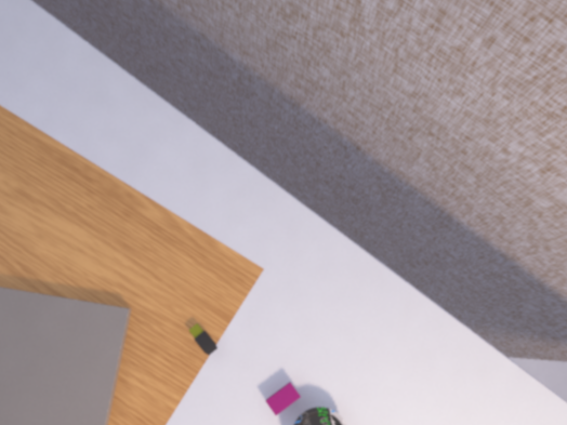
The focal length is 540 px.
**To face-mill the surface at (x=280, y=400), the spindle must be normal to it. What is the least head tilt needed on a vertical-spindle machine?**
1°.

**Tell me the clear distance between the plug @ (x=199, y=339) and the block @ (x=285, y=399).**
7.9 cm.

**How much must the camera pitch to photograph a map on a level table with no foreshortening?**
13°.

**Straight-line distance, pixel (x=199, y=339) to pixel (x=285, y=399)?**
11.6 cm.

